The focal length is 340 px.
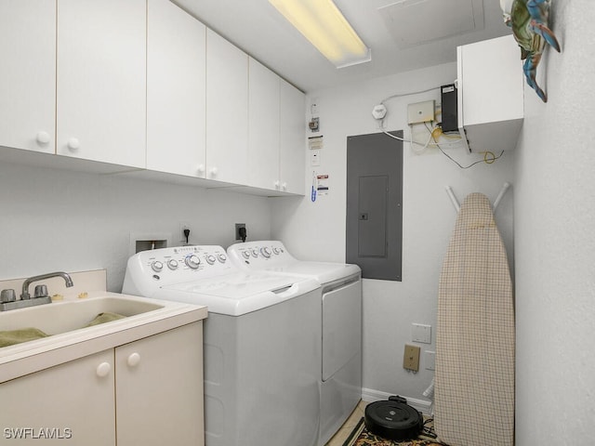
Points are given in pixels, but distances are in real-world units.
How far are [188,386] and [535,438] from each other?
1.16 meters

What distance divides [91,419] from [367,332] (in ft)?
6.29

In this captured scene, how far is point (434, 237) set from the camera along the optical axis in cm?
228

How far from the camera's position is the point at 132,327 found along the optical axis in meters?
1.06

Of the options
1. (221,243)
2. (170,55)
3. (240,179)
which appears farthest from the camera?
(221,243)

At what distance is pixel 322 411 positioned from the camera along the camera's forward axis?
186cm

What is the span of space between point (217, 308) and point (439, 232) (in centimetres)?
161

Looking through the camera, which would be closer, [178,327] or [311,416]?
[178,327]

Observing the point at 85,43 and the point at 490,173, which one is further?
the point at 490,173

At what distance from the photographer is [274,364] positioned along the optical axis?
1.46m

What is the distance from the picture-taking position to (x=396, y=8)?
5.42 ft

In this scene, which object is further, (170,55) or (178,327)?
(170,55)

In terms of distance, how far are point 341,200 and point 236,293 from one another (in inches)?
55.6

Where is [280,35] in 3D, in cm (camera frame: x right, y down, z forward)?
(-10, -106, 190)

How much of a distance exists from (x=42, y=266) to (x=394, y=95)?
232 centimetres

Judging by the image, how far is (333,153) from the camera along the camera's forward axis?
2.63 m

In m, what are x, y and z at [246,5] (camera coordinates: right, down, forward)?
(-0.25, -1.06, 1.63)

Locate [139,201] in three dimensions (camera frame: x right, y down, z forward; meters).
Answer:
(-0.85, -0.12, 1.82)

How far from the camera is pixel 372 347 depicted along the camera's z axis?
249 centimetres

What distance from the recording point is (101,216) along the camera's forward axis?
64.5 inches

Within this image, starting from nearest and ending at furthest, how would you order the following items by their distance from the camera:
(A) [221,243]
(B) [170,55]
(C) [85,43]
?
1. (C) [85,43]
2. (B) [170,55]
3. (A) [221,243]

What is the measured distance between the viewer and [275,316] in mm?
1473

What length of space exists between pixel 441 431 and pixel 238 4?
8.27ft
